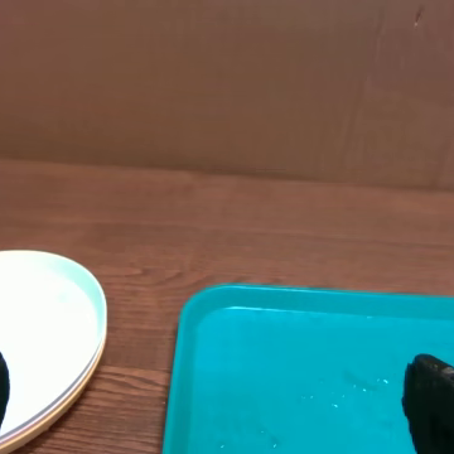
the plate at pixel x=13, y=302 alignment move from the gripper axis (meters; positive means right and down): [-0.162, 0.133]
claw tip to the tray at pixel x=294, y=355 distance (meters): 0.239
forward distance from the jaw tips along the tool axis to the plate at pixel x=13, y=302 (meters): 0.207
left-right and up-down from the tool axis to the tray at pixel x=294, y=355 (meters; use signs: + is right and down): [0.067, 0.154]
